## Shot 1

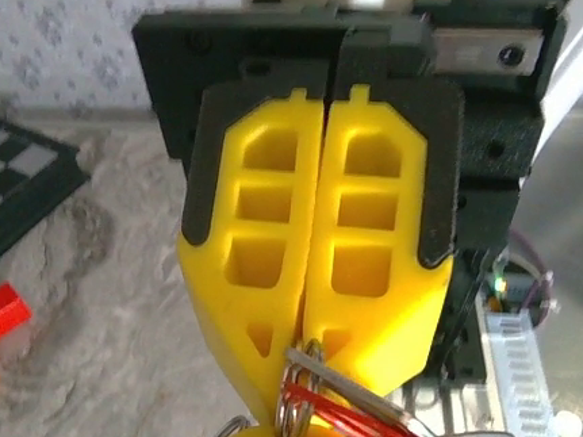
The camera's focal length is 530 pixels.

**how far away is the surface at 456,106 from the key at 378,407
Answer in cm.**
~6.0 centimetres

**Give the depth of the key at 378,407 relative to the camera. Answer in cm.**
~8.1 centimetres

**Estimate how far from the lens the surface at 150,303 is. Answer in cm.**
~50.2 centimetres

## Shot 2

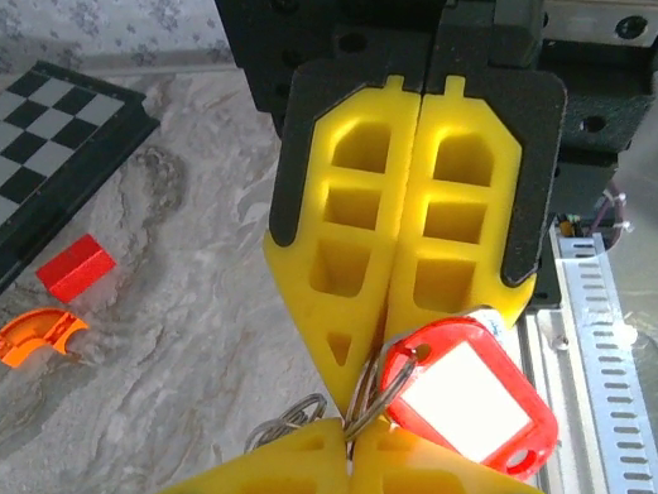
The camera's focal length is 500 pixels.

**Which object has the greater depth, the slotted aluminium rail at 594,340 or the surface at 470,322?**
the slotted aluminium rail at 594,340

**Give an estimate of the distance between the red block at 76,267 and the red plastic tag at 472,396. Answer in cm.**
~45.7 centimetres

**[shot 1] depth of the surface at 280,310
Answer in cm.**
~9.2 centimetres

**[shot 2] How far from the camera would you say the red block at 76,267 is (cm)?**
~46.2 centimetres

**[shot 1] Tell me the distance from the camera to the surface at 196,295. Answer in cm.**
~9.6 centimetres

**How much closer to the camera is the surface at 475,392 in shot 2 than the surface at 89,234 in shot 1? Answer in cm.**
48.0 centimetres

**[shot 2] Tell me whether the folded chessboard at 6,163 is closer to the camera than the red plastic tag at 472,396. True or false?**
false

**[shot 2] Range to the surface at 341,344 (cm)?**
~9.3 centimetres

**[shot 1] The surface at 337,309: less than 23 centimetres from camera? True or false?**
true

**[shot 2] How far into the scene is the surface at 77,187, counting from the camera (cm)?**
~53.4 centimetres

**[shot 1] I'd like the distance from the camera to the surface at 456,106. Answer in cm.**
~10.6 centimetres

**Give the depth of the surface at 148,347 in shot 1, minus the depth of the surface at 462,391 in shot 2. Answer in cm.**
38.2 centimetres

